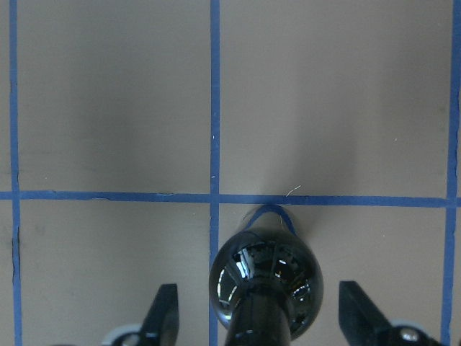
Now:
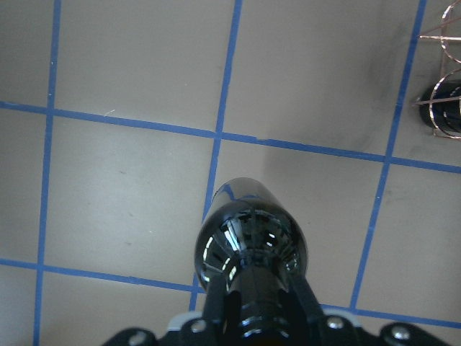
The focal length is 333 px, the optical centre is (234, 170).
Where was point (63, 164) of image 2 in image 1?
hidden
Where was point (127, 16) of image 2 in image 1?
[307, 65]
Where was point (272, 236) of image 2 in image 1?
moved
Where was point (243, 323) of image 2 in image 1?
on the gripper
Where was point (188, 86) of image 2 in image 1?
[399, 141]
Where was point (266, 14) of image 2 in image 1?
out of view
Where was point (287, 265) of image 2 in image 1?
moved
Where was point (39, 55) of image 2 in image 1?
[196, 130]
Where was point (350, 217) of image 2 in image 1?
out of view
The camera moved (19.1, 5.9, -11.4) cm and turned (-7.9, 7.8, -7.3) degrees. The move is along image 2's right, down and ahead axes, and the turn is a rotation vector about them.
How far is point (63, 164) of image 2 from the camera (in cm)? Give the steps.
Match in image 1: hidden, so can't triangulate
Depth ≈ 48.7 cm
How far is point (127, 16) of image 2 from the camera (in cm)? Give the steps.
Match in image 1: (307, 65)
Lens distortion: small
With the camera's turn undone = (307, 65) rotated by (7.9, -7.8, 7.3) degrees = (279, 23)
Shift in x = 279 - 127 = 152 px
Pixels from centre = 279 - 234 = 45 px
Depth = (focal length * move right - pixels from centre * move ahead) / shift = (333 * 19.1 - 45 * (-11.4)) / 152 = (6360.3 - (-513)) / 152 = 6873.3 / 152 = 45.2 cm
